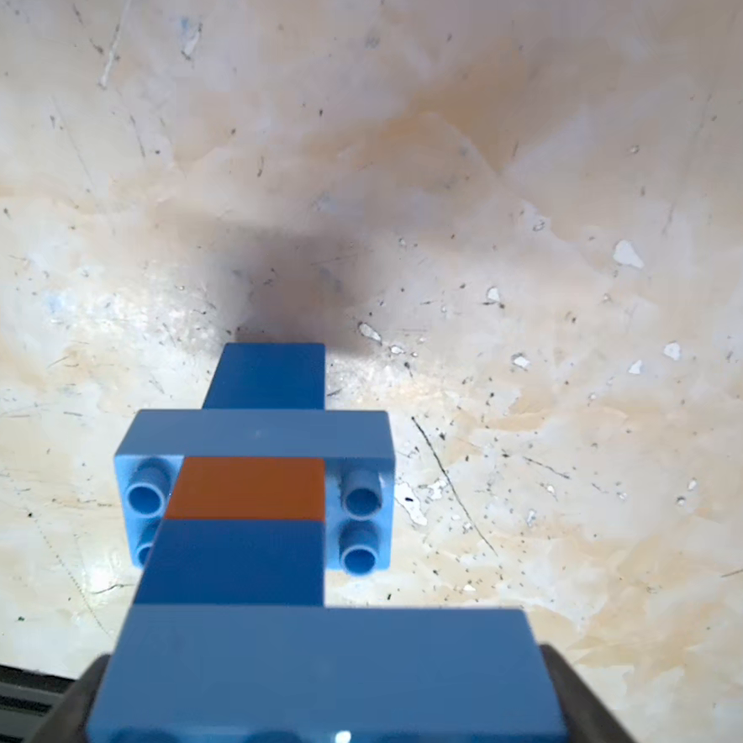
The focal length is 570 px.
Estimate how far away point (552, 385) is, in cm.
18.4
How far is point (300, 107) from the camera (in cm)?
15.2
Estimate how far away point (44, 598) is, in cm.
23.8
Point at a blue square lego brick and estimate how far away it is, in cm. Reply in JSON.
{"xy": [334, 721], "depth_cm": 7.5}
